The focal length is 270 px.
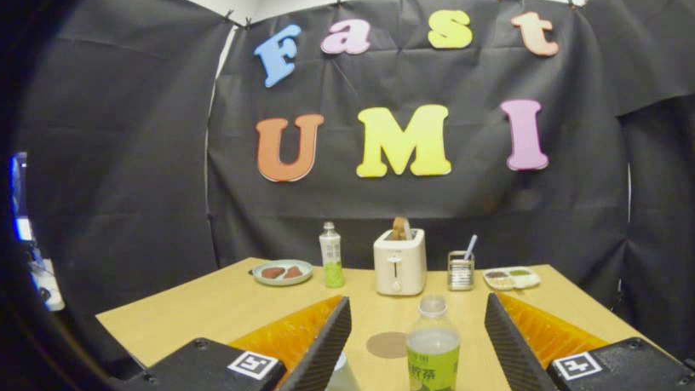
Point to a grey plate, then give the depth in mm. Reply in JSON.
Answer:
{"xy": [282, 272], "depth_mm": 865}

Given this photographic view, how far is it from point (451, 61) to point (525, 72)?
0.310 m

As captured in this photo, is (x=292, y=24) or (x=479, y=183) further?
(x=292, y=24)

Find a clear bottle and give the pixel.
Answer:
(433,356)

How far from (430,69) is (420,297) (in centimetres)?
94.5

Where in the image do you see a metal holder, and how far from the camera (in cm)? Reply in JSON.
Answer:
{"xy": [460, 270], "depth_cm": 68.4}

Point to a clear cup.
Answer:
(341, 384)

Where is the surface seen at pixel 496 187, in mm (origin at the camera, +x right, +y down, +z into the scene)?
(509, -29, 845)

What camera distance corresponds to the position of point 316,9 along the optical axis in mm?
1141

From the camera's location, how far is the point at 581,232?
2.335ft

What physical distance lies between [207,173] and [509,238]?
4.499 ft

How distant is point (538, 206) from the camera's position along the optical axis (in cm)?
79.1

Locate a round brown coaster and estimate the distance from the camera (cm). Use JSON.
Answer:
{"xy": [387, 345], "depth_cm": 44.3}

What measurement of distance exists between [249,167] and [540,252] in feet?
4.065

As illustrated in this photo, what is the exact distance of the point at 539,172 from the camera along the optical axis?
2.595 ft

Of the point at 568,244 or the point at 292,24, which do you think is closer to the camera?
the point at 568,244

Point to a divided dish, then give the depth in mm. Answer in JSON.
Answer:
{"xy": [512, 278], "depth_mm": 644}

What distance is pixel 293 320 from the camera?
4.73 inches

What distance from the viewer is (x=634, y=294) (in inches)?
20.61

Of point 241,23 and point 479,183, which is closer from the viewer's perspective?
point 479,183

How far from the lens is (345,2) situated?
1.095 meters

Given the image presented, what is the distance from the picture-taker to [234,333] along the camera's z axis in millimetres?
484

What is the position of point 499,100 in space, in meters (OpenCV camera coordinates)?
(0.547, -0.417, 0.852)
